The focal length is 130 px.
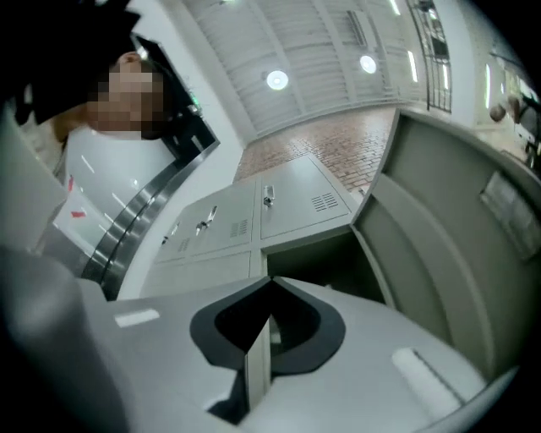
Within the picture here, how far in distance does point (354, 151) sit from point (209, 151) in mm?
1649

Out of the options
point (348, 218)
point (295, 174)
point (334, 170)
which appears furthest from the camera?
point (334, 170)

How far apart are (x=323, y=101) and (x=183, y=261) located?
4634mm

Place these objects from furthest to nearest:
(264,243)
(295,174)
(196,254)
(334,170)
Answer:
(334,170)
(295,174)
(196,254)
(264,243)

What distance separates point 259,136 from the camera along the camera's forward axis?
348.4 centimetres

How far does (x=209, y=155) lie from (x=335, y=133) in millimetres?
1840

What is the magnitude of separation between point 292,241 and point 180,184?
0.947 metres

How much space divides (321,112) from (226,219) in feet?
13.395

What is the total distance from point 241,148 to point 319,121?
197.7 centimetres

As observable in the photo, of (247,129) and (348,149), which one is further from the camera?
(247,129)

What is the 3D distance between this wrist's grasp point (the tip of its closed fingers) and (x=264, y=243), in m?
0.232

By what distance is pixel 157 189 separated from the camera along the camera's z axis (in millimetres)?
815

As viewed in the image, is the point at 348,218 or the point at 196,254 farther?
the point at 196,254

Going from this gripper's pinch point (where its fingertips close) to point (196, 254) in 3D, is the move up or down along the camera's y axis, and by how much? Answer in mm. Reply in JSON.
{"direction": "down", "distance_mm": 90}

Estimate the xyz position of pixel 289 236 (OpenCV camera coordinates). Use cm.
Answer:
(4.6, 5.5, 32.1)

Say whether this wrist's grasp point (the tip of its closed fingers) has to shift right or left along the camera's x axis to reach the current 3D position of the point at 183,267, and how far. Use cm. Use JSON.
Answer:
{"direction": "left", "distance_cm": 31.4}

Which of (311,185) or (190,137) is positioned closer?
(311,185)

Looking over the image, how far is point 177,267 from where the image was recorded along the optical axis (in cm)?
39.8

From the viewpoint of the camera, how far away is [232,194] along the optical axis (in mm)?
608

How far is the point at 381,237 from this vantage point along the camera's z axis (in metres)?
0.189

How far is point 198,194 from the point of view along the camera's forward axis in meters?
1.029

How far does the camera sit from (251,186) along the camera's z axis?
23.04 inches

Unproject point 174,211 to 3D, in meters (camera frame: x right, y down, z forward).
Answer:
(-0.655, -0.022, 0.740)

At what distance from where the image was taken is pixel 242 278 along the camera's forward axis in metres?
0.285

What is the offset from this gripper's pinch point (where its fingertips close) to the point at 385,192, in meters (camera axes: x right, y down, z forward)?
(0.194, -0.091, 0.062)

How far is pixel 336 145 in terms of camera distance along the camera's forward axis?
137.1 cm

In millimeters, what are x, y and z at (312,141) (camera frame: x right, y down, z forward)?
(616, -1114, 1732)
